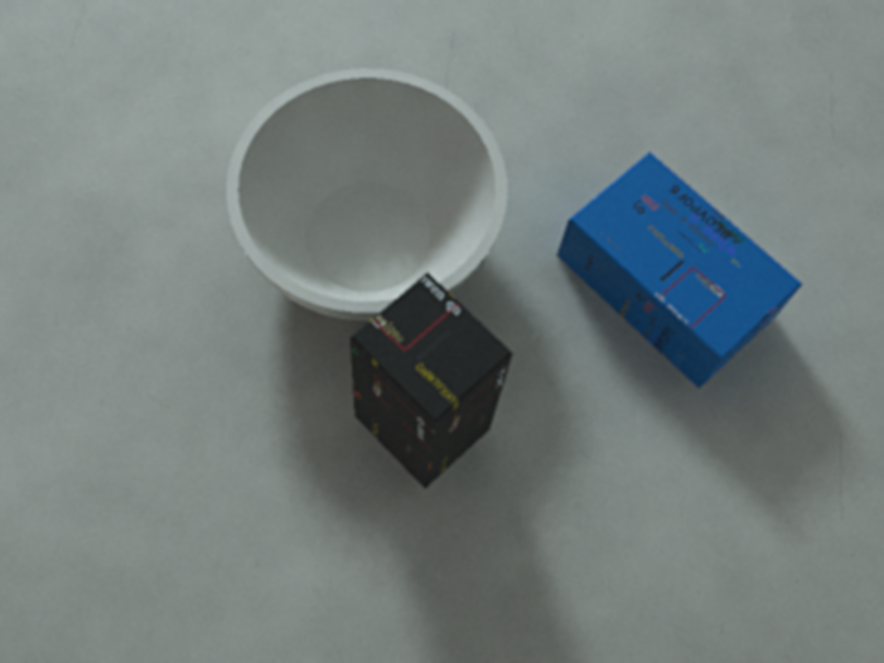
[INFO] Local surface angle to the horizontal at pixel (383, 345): 0°
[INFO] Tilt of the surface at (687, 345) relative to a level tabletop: 90°
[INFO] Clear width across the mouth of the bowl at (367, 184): 0.095m
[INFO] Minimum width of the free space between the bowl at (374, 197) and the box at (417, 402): 0.004m
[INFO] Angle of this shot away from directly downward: 23°
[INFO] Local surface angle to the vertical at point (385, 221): 90°
